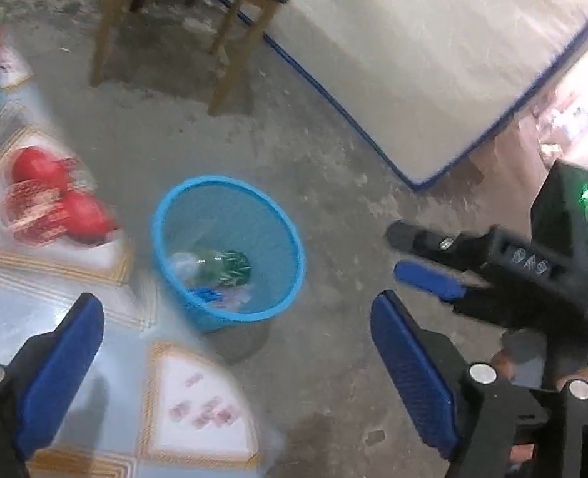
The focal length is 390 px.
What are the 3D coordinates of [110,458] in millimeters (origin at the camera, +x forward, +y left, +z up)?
(146, 81, -108)

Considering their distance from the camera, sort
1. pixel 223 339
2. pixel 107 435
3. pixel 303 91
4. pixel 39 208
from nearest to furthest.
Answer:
1. pixel 107 435
2. pixel 39 208
3. pixel 223 339
4. pixel 303 91

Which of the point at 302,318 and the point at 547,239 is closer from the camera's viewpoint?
the point at 547,239

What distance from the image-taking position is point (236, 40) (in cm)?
129.2

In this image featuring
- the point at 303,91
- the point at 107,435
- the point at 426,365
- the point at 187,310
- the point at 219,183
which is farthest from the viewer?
the point at 303,91

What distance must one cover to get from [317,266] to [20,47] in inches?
39.81

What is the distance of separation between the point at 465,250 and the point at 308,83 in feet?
4.375

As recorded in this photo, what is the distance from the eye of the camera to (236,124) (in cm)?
105.6

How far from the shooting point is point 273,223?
676mm

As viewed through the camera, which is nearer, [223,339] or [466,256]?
[466,256]

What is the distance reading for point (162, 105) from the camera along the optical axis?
936 mm

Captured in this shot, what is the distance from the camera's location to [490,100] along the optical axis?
43.08 inches

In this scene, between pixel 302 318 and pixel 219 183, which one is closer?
pixel 219 183

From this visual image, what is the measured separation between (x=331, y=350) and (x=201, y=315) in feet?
1.354

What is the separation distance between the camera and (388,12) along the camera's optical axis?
111.5 centimetres

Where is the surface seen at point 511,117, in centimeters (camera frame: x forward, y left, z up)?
(114.6, -77.7, 39.2)

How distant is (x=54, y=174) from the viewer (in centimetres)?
20.1

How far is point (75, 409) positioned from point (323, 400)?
2.303 feet

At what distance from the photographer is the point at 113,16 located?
0.696 meters

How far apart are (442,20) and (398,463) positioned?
127.8 centimetres

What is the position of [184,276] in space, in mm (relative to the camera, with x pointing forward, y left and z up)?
(549, 160, -56)

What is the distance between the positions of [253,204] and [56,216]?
49.1 cm

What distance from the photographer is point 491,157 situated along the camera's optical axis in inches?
87.05
